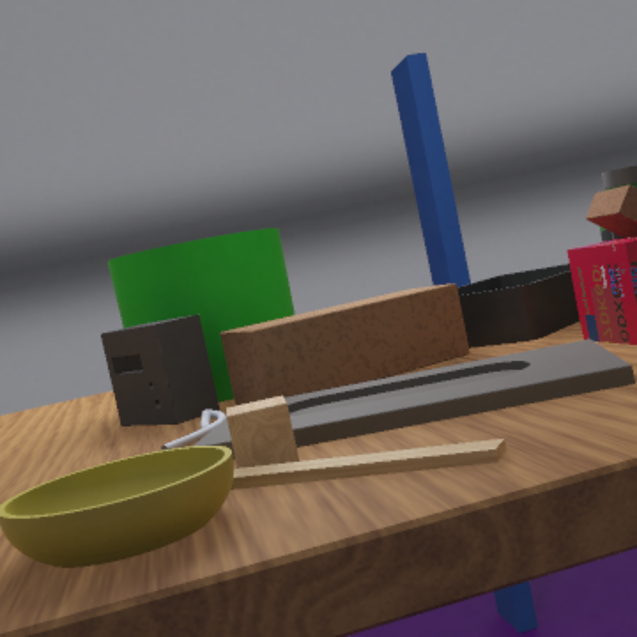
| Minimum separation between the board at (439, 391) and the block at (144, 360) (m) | 0.065 meters |
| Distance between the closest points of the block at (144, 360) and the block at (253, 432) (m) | 0.185 meters |
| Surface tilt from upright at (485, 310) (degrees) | 0 degrees |
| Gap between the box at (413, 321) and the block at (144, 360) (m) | 0.013 meters |
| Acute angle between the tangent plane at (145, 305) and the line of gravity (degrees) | 1 degree |
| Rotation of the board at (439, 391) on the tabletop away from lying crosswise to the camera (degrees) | 8 degrees |
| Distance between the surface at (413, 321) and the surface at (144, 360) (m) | 0.185 meters |
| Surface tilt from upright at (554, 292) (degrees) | 0 degrees |
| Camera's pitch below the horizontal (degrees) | 3 degrees |
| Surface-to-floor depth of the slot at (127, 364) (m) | 0.010 meters |
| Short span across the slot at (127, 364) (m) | 0.012 meters |
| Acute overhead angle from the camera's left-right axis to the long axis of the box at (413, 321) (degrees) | 26 degrees |
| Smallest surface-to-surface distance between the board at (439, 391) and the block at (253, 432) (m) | 0.007 meters |
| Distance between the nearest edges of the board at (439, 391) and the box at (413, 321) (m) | 0.020 meters |
